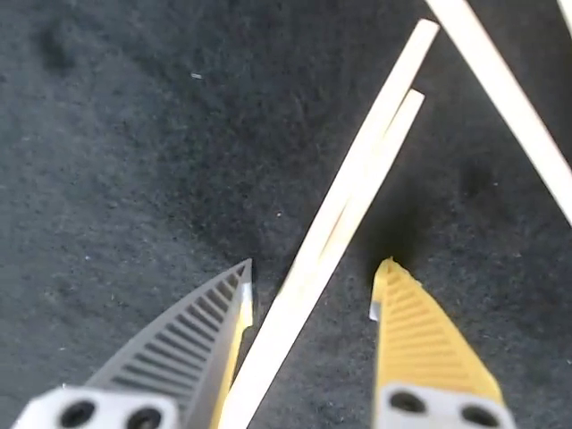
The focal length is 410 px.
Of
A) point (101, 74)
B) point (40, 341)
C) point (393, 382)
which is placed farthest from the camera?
point (40, 341)

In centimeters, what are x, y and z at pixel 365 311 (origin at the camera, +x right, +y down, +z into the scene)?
(3.0, 3.4, 13.5)

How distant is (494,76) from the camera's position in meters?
0.10

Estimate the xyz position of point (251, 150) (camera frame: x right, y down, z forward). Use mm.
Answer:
(-7, -17, 118)

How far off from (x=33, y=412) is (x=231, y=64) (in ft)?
0.29

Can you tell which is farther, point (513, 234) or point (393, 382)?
point (513, 234)

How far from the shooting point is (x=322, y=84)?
10.9 cm

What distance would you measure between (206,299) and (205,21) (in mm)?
73

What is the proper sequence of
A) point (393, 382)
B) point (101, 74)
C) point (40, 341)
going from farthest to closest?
point (40, 341) → point (101, 74) → point (393, 382)

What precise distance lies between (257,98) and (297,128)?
14 mm

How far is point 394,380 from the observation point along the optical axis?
0.269 feet

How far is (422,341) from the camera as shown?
9.3cm

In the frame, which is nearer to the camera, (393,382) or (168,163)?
(393,382)

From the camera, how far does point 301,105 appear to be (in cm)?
11.2

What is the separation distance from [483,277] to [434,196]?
0.104 feet

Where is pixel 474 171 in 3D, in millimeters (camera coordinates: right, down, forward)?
(55, -11, 113)

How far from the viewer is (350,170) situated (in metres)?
0.12

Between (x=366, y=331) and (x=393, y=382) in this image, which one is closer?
(x=393, y=382)

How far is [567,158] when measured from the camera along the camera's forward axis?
0.11m

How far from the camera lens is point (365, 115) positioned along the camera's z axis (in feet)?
0.36

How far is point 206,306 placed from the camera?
4.21 inches

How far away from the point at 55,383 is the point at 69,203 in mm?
82
